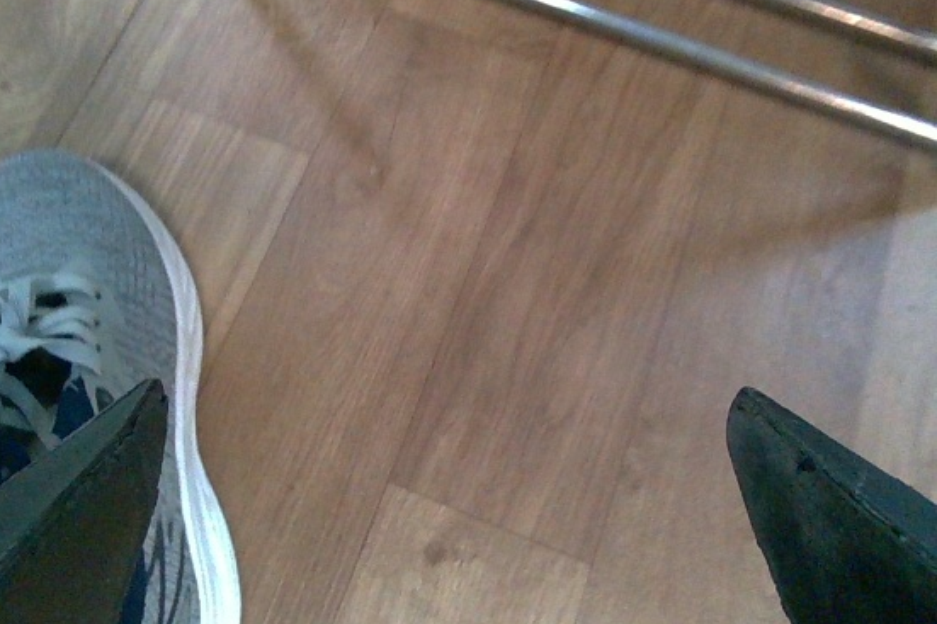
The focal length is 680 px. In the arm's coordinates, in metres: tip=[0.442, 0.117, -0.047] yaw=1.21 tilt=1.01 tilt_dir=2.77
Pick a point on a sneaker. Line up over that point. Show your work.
Sneaker: pixel (84, 288)
Spot straight below the gripper: (389, 549)
Gap right in the picture ≈ -0.144 m
Gap up in the picture ≈ 0.101 m
Picture right, in the arm's axes = (cos(yaw), sin(yaw)) = (cos(1.21), sin(1.21)) = (0.353, 0.936)
Picture up, in the arm's axes = (-sin(yaw), cos(yaw)) = (-0.936, 0.353)
Move = gap right × picture right + gap up × picture up = -0.144 × (0.353, 0.936) + 0.101 × (-0.936, 0.353) = (-0.145, -0.099) m
Goal = tip + move = (0.442, 0.117) + (-0.145, -0.099) = (0.297, 0.018) m
Length of the move = √((-0.145)² + (-0.099)²) = 0.176 m
Lined up before moving (within 0.02 m)? 0.176 ≥ 0.02, so no
